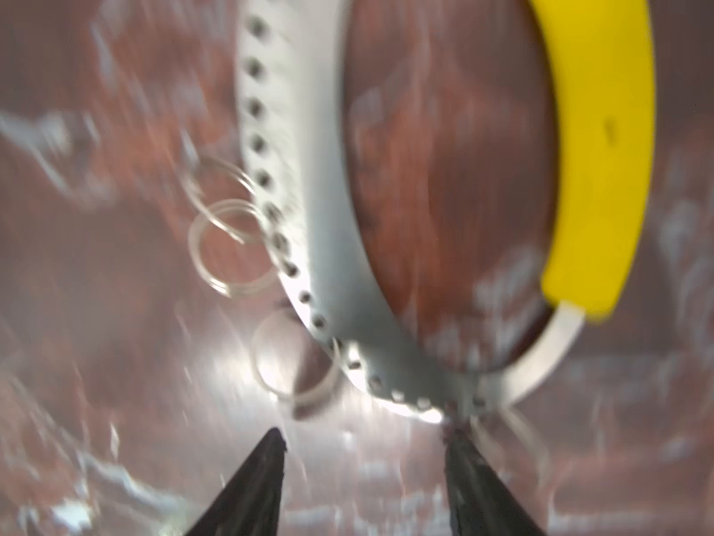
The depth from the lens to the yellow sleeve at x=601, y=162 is 6.8 centimetres.
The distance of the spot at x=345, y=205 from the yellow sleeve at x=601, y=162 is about 6.1 centimetres.
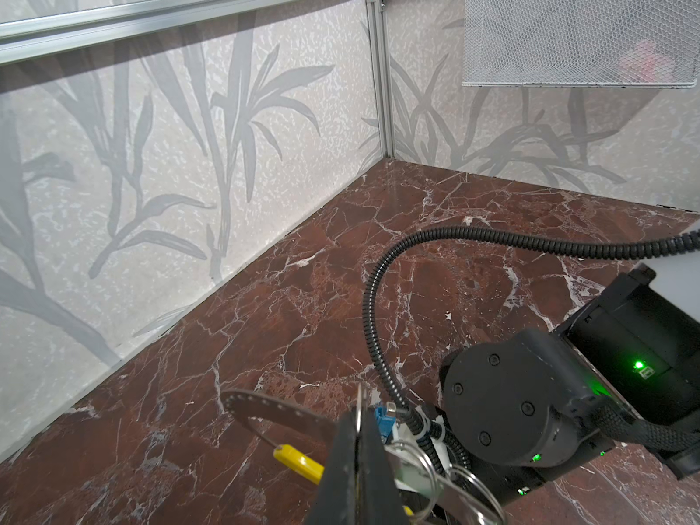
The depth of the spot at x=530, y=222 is 55.4 centimetres.
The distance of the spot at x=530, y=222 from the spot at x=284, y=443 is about 54.3 centimetres.
